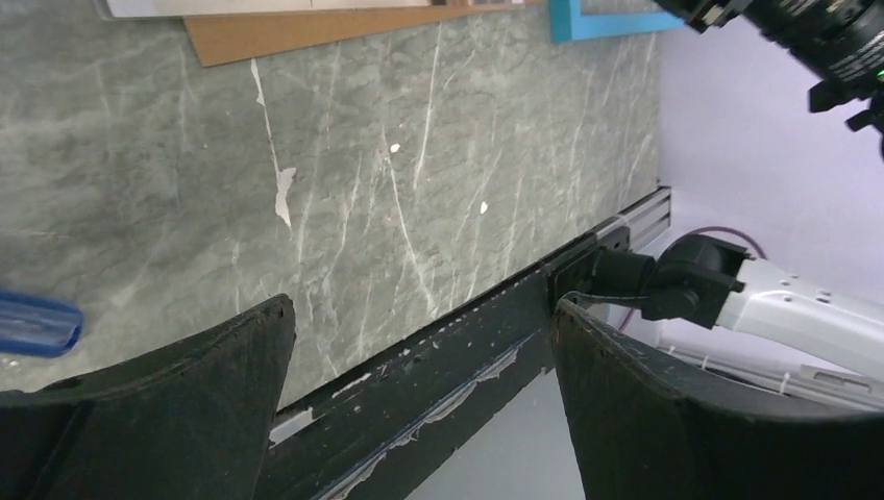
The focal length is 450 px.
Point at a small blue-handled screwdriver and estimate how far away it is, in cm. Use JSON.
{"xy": [38, 323], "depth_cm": 16.4}
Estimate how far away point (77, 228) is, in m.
0.181
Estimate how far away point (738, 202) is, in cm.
66.5
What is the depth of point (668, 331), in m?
0.781
